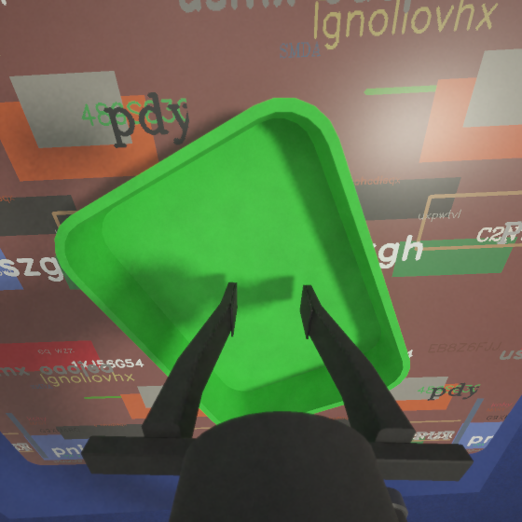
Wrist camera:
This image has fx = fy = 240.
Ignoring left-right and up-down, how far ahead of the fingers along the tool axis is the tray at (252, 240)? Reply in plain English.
The gripper's remaining advance to be level with the tray is 0.016 m.
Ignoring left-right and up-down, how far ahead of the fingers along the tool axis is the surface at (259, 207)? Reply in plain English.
The gripper's remaining advance to be level with the surface at (259, 207) is 0.016 m.
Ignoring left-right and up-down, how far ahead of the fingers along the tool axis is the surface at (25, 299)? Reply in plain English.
The gripper's remaining advance to be level with the surface at (25, 299) is 0.019 m.
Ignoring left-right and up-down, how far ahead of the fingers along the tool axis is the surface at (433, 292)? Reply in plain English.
The gripper's remaining advance to be level with the surface at (433, 292) is 0.020 m.
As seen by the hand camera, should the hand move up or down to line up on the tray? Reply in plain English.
For the jaws to point directly at the tray, the camera frame direction is up.
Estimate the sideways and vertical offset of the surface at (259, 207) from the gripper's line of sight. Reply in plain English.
In its own frame, the gripper should go toward the surface at (259, 207) by 0.007 m left and 0.062 m up.
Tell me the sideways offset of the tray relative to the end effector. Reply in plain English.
The side offset from the fingertips to the tray works out to 0.013 m left.
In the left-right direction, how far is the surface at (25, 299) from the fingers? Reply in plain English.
The off-center distance of the surface at (25, 299) from the gripper centerline is 0.203 m left.
